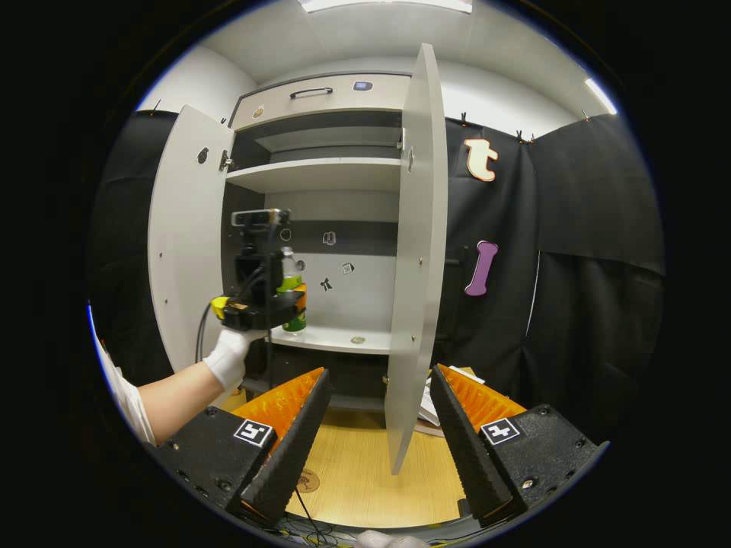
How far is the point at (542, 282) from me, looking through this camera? Roughly 0.878 meters
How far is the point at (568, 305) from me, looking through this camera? Roughly 0.718 meters
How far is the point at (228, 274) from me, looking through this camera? Roughly 0.533 meters
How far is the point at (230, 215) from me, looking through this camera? Roughly 0.522 meters
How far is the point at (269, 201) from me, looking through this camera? Roughly 0.651 meters
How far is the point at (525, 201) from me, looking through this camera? Roughly 0.867 meters
